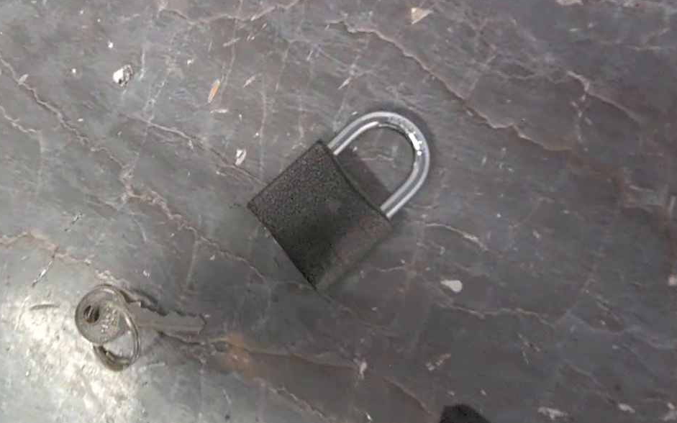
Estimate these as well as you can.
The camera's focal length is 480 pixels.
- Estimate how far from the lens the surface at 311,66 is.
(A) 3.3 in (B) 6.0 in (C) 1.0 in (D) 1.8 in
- (B) 6.0 in
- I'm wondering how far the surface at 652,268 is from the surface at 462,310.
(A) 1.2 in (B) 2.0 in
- (B) 2.0 in
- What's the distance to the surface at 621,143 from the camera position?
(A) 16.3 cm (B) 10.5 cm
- (A) 16.3 cm
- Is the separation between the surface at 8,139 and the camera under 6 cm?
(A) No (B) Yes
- (A) No
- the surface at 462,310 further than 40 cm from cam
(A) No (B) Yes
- (A) No
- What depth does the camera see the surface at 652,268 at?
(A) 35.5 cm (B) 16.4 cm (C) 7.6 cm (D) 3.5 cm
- (B) 16.4 cm
